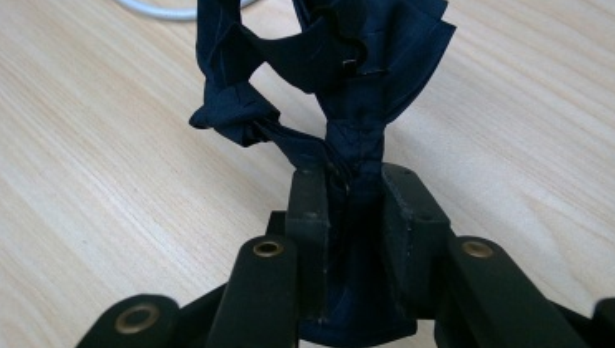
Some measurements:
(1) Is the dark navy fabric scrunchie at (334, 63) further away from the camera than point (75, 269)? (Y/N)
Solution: N
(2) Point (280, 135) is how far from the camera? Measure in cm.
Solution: In camera coordinates, point (280, 135) has a depth of 10.3 centimeters.
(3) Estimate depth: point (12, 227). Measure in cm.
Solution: The z-distance from the camera to point (12, 227) is 18.0 centimeters.
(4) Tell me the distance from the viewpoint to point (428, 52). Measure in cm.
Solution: Point (428, 52) is at a depth of 9.3 centimeters.
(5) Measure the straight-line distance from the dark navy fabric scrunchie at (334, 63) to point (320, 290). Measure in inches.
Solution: Measured in 3D, the distance from the dark navy fabric scrunchie at (334, 63) to point (320, 290) is 2.1 inches.
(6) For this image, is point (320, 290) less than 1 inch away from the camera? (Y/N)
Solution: N
